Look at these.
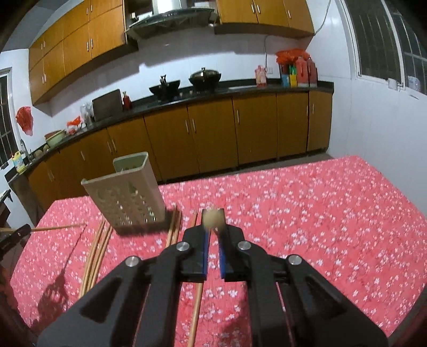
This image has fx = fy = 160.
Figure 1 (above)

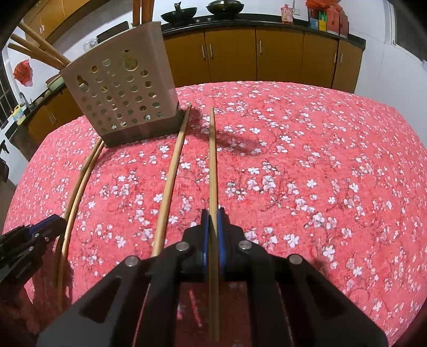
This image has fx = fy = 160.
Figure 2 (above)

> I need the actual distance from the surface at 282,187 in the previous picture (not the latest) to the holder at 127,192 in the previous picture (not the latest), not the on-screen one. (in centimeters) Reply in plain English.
Approximately 32.8cm.
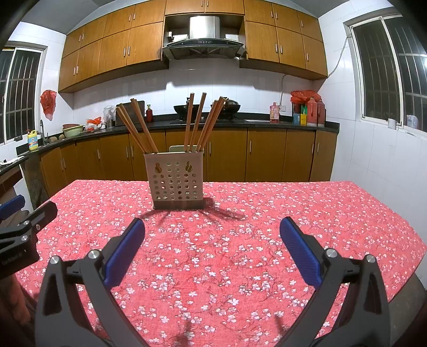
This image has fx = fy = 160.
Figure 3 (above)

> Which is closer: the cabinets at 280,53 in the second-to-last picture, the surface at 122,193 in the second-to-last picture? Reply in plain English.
That would be the surface at 122,193 in the second-to-last picture.
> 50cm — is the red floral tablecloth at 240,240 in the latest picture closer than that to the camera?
Yes
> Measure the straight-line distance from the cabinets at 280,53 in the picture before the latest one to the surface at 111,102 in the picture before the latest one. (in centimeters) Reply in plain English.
About 134.7cm, straight-line.
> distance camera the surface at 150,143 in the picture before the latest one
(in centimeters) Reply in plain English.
Around 20.1cm.
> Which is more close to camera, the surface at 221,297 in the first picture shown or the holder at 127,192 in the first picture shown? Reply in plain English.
Pretty sure it's the surface at 221,297 in the first picture shown.
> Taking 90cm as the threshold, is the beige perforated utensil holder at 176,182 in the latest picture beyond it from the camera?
No
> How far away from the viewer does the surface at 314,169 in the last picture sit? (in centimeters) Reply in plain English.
Roughly 164.1cm.
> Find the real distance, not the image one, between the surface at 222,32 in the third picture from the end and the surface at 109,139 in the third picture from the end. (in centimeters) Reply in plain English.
The distance is about 163.9cm.
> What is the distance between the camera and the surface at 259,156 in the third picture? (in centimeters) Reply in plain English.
Estimated at 155.4cm.
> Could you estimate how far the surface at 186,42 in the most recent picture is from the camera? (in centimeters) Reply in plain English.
About 123.1cm from the camera.
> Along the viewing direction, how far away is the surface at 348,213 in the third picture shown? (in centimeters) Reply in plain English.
That's 33.5cm.
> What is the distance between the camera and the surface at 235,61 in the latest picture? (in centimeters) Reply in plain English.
About 170.1cm from the camera.
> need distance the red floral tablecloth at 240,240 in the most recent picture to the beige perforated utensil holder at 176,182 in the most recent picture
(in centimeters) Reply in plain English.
It comes to 18.9cm.
